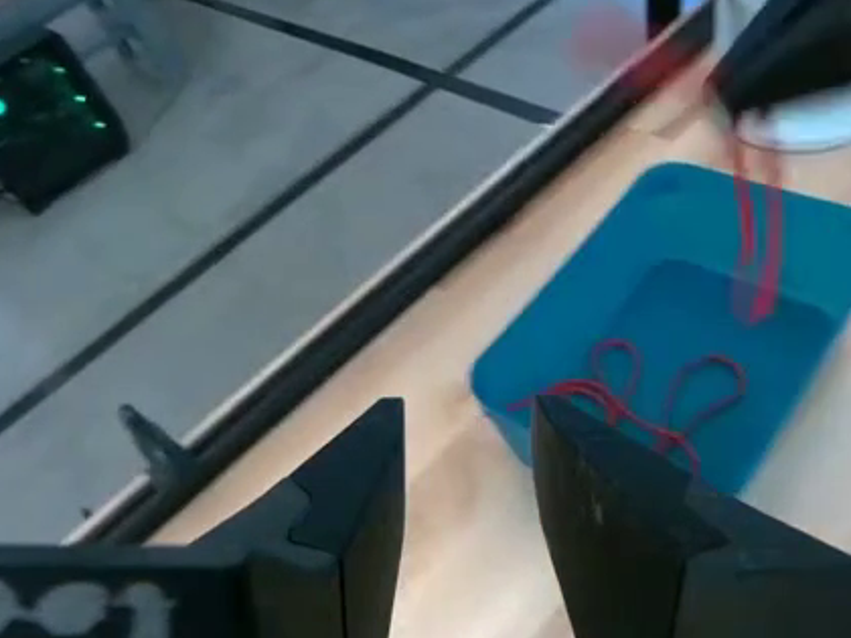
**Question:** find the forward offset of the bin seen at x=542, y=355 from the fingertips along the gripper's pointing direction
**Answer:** 23.0cm

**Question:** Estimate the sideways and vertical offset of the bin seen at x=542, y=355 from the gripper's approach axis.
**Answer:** right 5.8cm; down 8.8cm

